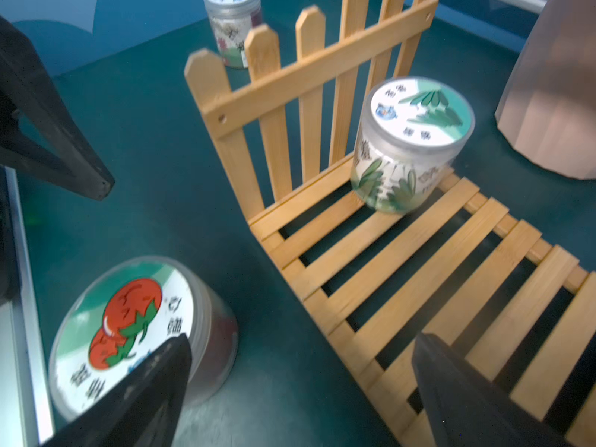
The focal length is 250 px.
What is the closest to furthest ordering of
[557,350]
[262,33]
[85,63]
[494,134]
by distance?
[262,33], [557,350], [494,134], [85,63]

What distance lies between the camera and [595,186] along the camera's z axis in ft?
0.938

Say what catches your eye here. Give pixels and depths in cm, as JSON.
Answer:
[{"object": "green-leaf jar", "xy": [408, 147], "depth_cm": 18.5}, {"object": "shelf", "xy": [424, 271], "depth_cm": 22.9}, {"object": "tomato lid", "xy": [123, 329], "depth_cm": 14.3}]

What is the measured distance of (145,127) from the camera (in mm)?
354

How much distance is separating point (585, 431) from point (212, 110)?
0.314m

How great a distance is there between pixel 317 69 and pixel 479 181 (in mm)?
243

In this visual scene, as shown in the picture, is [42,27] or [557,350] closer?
[557,350]

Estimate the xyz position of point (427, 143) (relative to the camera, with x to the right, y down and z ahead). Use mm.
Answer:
(95, -55, 181)

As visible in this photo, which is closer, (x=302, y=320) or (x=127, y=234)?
(x=302, y=320)

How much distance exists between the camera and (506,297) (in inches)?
9.02

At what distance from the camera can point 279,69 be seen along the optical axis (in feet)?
0.508

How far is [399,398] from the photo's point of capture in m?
0.188

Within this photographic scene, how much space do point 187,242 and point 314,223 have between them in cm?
13.5

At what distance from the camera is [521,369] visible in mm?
202

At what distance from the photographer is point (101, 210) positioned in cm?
28.8

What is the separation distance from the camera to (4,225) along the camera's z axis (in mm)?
276

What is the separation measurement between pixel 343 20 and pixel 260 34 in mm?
65

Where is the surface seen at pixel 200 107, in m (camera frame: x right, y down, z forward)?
(-0.056, -0.063, 0.142)
